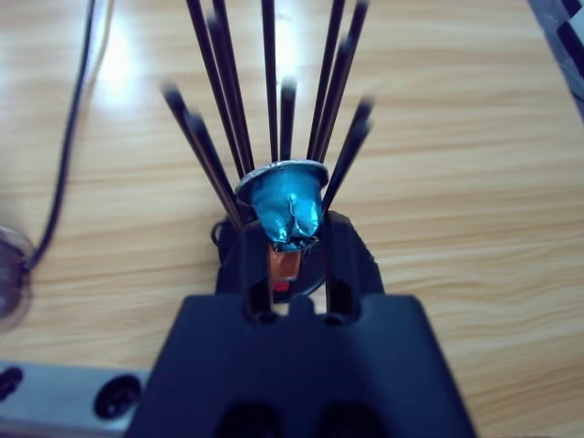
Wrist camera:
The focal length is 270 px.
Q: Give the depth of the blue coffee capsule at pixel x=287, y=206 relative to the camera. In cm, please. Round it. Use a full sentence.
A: The range from the camera to the blue coffee capsule at pixel x=287, y=206 is 10 centimeters.
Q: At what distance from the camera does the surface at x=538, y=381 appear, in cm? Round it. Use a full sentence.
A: The distance between the lens and the surface at x=538, y=381 is 24 centimeters.
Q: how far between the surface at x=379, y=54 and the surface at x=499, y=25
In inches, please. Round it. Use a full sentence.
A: As the crow flies, the surface at x=379, y=54 to the surface at x=499, y=25 is 7 inches.
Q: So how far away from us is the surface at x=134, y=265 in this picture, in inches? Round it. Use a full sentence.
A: Looking through the camera, the surface at x=134, y=265 is about 9 inches away.
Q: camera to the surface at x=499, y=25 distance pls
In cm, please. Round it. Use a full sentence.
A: From the lens, the surface at x=499, y=25 is about 35 centimeters away.
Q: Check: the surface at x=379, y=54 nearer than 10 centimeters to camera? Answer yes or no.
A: no
